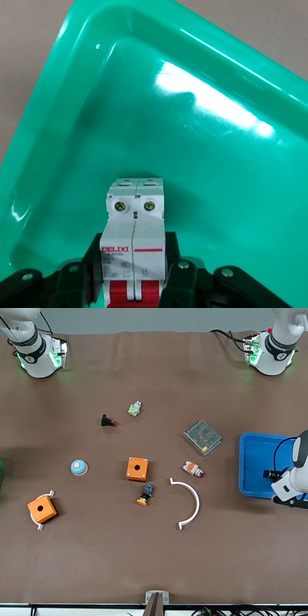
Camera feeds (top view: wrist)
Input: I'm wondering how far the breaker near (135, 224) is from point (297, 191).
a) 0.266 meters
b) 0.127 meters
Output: b
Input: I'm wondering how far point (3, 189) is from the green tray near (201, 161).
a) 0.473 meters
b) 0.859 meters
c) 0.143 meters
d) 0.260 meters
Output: c
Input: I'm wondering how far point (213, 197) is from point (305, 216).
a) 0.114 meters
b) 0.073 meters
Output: b
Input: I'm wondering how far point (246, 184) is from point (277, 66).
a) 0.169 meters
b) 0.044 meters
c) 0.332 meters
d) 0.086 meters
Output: d
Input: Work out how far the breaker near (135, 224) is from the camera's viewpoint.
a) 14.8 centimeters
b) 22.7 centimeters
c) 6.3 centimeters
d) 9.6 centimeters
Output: a
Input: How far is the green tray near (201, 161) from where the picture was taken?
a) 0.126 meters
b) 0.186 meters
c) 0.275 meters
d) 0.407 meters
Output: b
